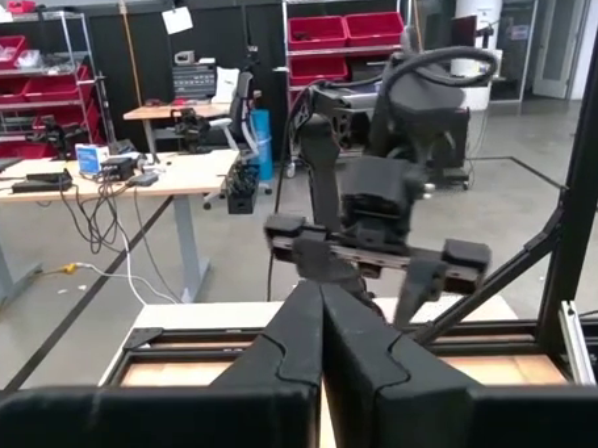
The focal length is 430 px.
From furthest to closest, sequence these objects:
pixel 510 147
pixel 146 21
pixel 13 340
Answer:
pixel 510 147, pixel 146 21, pixel 13 340

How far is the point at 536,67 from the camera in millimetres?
5792

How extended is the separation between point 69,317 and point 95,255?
73.8cm

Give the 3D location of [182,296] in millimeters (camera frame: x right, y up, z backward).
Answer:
(-699, -431, -2500)

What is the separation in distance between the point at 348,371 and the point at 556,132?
626.9cm

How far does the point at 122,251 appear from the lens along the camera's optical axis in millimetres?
3051

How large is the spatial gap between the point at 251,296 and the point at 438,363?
247.0cm

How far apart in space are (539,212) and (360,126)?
355.2 cm

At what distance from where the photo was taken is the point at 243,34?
178.39 inches

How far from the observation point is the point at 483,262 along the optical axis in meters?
0.330

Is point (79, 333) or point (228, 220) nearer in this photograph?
point (79, 333)

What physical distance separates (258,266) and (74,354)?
119.9 centimetres

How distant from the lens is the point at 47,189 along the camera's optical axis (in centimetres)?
195.8

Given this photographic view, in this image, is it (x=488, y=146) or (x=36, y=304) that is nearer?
(x=36, y=304)

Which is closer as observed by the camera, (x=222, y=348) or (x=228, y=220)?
(x=222, y=348)

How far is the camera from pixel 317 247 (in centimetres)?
35.3

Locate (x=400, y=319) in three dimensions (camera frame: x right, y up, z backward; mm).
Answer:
(75, -72, -321)

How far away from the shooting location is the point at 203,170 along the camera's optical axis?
7.125 feet

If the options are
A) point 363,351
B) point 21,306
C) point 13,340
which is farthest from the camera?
point 21,306

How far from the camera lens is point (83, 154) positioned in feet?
7.058

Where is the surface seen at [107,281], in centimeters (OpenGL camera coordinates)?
(-123.9, -37.3, -268.0)

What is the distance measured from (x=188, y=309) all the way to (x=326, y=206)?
1.287ft

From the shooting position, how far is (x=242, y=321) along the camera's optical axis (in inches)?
33.22
